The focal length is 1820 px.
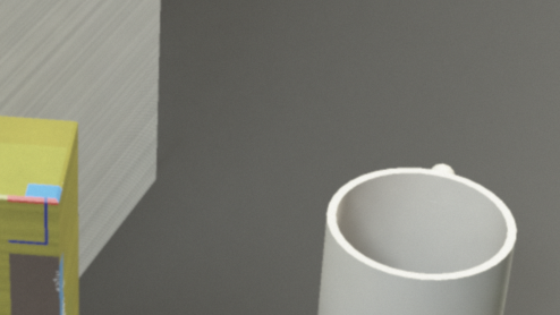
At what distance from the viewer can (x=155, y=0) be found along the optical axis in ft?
2.444

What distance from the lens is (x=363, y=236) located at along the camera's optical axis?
0.678m

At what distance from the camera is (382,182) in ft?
2.191

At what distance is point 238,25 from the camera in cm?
91.6

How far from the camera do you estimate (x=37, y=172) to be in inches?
18.80

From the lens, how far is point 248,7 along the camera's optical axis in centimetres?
93.2

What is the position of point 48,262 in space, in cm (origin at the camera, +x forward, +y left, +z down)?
(47.9, 6.1, 2.8)

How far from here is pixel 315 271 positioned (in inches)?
29.56

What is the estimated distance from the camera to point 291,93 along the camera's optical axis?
2.839ft

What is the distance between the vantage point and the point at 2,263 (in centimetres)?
48.0
